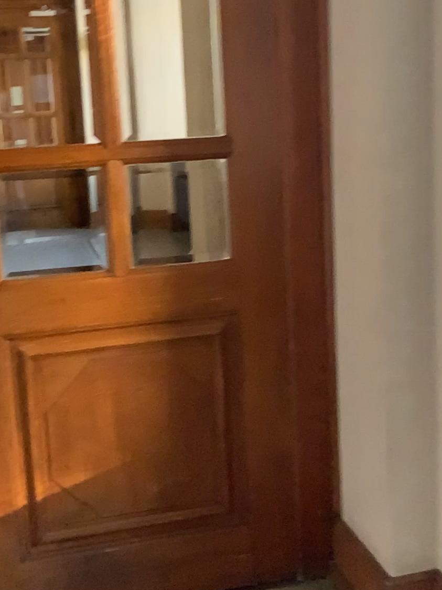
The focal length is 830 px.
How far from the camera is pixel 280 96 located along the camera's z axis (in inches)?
95.4

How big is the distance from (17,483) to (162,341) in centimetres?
60

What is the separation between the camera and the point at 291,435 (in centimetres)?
270

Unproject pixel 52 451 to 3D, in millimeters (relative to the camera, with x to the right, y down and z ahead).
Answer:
(-504, 463, 2527)

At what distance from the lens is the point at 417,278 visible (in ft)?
7.36

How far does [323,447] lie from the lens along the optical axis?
272cm

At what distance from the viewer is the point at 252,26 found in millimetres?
2364

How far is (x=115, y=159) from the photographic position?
2.32m

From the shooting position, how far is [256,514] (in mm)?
2740

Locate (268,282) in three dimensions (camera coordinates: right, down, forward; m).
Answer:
(0.14, -0.04, 2.56)

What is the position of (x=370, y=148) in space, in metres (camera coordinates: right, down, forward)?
(0.40, -0.39, 2.21)

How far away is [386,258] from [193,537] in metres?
1.11

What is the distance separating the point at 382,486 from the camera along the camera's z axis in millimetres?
2420

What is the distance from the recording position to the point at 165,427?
8.54 feet
